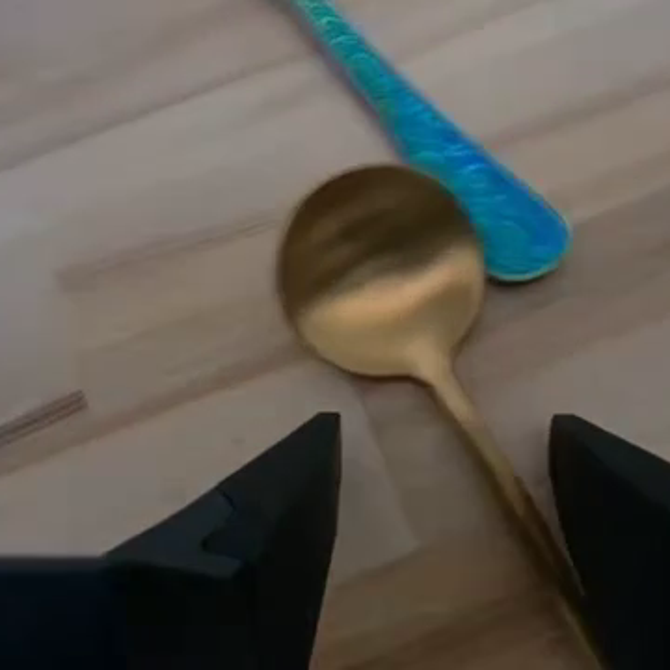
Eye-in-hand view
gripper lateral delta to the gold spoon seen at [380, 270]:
1.3 cm to the left
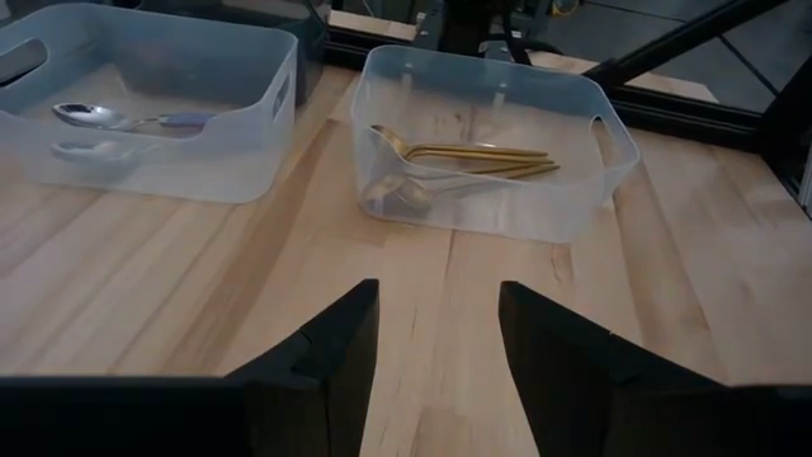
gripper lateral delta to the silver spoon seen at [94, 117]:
26.1 cm to the left
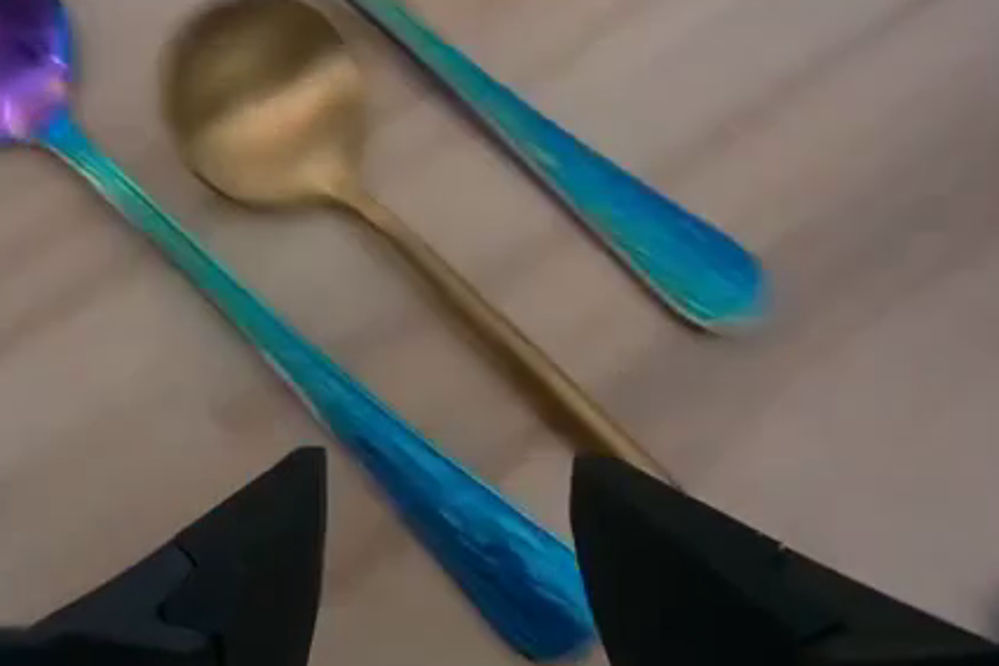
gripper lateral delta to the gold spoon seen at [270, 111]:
3.2 cm to the left
